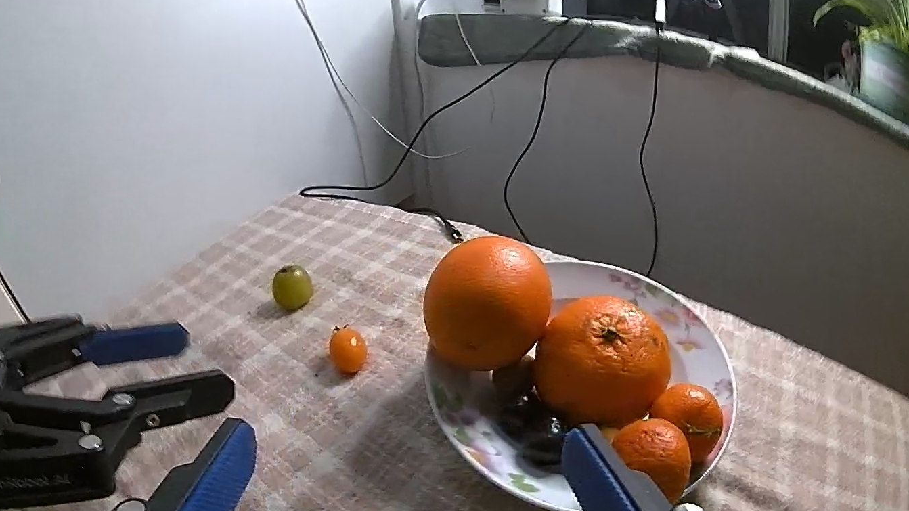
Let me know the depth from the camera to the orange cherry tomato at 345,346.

26 cm.

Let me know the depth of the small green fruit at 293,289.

31 cm.

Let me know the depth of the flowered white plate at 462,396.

21 cm.

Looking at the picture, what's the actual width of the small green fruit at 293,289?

3 cm.

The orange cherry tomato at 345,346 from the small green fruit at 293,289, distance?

8 cm.

